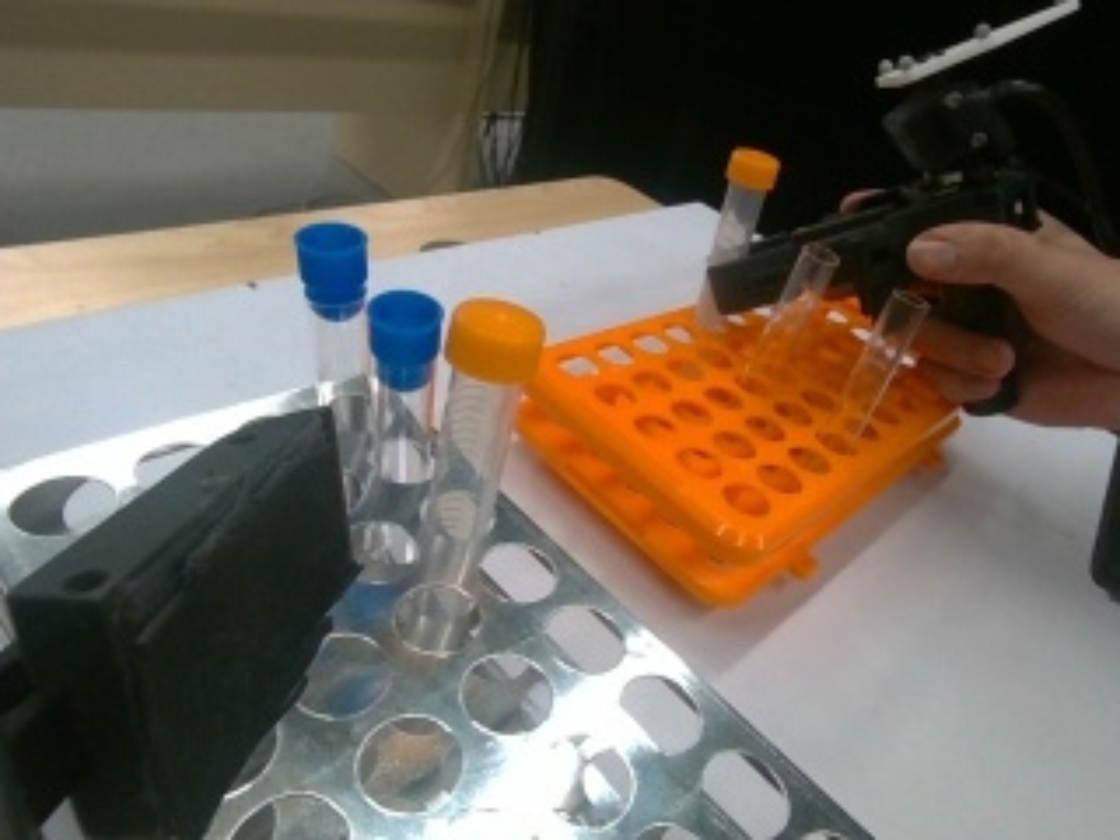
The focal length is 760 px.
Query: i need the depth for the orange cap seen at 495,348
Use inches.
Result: 6.3 in
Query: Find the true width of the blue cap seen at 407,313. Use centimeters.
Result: 1.4 cm
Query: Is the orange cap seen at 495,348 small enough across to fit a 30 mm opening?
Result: Yes
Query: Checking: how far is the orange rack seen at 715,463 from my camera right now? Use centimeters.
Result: 28.5 cm
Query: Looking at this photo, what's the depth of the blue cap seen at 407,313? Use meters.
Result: 0.168 m
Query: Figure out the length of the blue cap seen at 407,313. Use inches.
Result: 0.9 in
